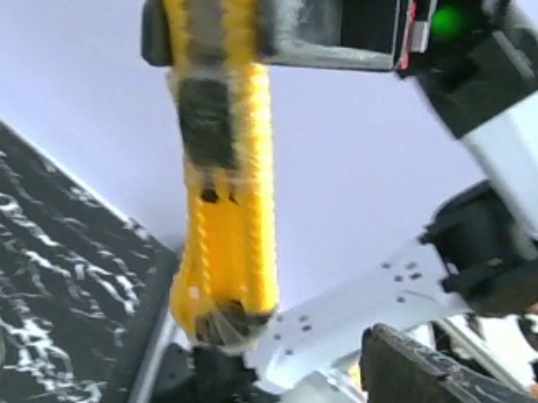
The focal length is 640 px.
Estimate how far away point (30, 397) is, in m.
0.60
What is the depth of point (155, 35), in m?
0.14
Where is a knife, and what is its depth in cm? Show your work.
Pixel: (219, 115)
Opposite edges: (175, 102), (270, 97)
Size in the image = √((270 - 175)² + (102 - 97)²) = 95 px
Physical size ≈ 2.2 cm
Distance from the camera = focal length × physical size / size in the image = 640 × 2.2 / 95 = 14.8 cm
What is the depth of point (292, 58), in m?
0.15
